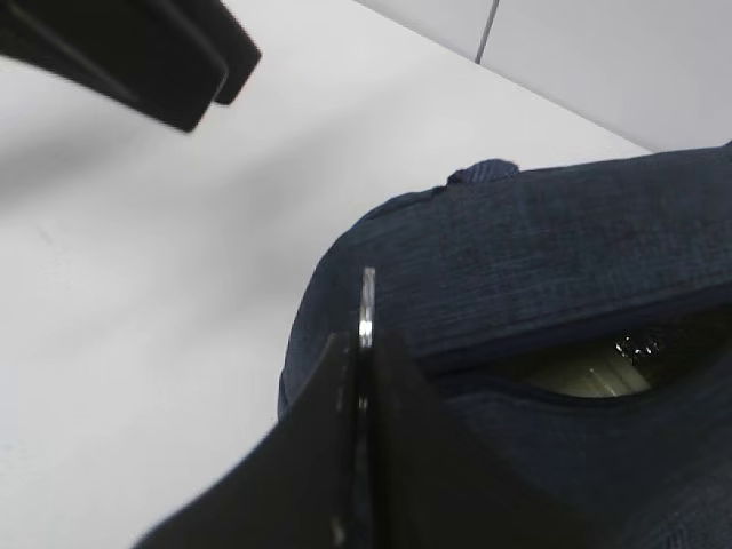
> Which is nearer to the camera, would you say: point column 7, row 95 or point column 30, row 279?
Point column 30, row 279
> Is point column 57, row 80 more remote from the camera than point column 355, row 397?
Yes
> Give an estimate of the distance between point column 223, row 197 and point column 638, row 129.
Approximately 40.1 cm
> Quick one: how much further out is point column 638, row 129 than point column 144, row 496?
Approximately 25.1 cm
